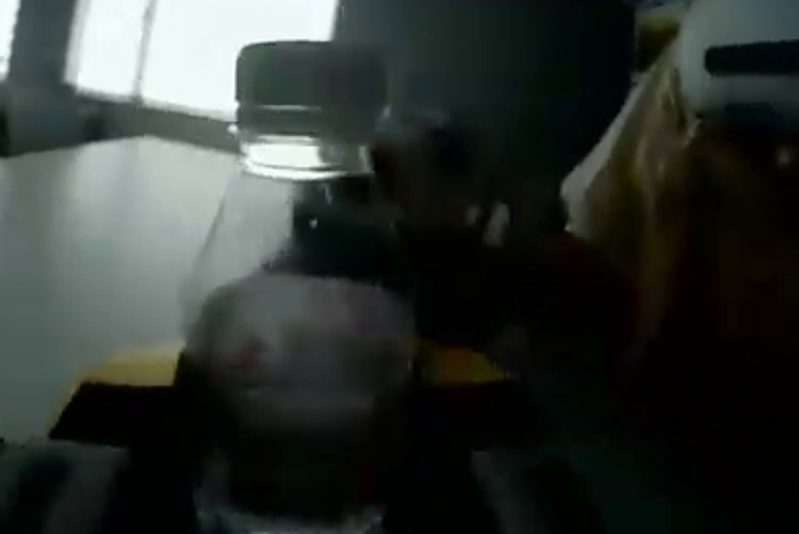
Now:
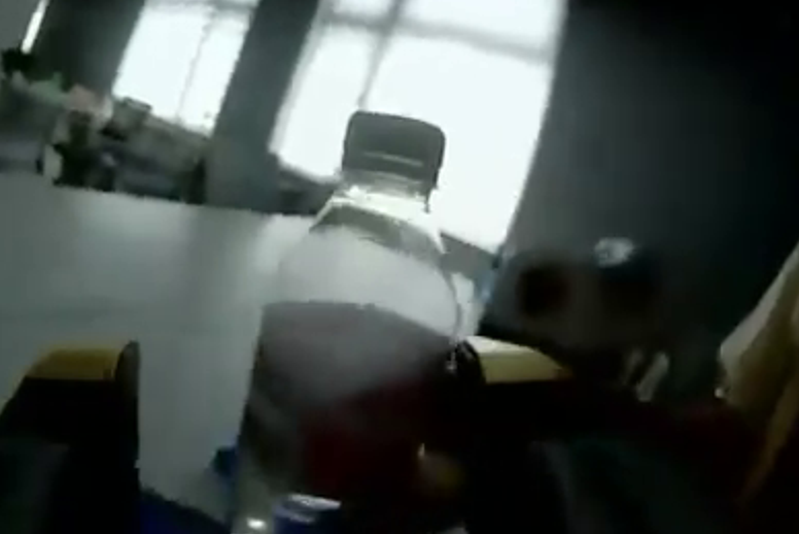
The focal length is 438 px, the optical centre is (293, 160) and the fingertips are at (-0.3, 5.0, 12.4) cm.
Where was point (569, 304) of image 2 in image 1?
[401, 185]
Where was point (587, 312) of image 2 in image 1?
[421, 188]
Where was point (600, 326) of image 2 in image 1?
[433, 196]
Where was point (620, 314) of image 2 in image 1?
[447, 178]
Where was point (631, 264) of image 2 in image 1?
[454, 133]
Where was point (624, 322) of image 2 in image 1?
[454, 185]
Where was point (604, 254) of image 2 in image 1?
[423, 131]
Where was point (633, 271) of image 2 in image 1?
[457, 140]
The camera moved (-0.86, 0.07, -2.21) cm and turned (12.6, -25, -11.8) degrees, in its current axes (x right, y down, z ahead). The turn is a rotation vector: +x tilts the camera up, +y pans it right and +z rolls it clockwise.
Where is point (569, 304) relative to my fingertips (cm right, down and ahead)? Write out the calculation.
Match in image 1: (401, 185)
Lens distortion: too large to triangulate
Depth ≈ 15.9 cm
Right of the camera ≈ 12.3 cm
Down from the camera ≈ 6.4 cm
Offset = (right, down, depth) − fingertips = (12.3, 6.4, 15.9) − (-0.3, 5.0, 12.4) = (12.6, 1.4, 3.5) cm
Between the fingers? no
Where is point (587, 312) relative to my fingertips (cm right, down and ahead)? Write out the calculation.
Match in image 1: (421, 188)
Lens distortion: too large to triangulate
Depth ≈ 15.2 cm
Right of the camera ≈ 13.0 cm
Down from the camera ≈ 6.7 cm
Offset = (right, down, depth) − fingertips = (13.0, 6.7, 15.2) − (-0.3, 5.0, 12.4) = (13.3, 1.7, 2.8) cm
Between the fingers? no
